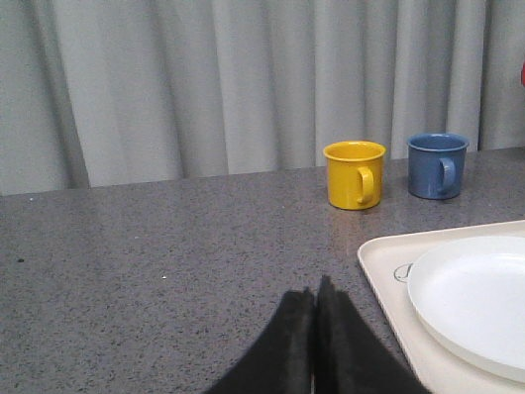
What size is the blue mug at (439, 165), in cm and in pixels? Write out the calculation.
Real span ≈ 6.7 cm
Opposite edges: (408, 165), (464, 165)
Span in the image = 464 − 408 = 56 px
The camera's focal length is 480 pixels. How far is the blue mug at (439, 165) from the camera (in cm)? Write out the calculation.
Depth = focal length × real span / span in the image = 480 × 6.7 / 56 = 57.4 cm
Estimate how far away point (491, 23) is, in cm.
73.2
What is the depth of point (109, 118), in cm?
67.1
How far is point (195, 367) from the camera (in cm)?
35.0
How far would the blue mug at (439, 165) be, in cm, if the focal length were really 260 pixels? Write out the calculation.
Depth = focal length × real span / span in the image = 260 × 6.7 / 56 = 31.1 cm
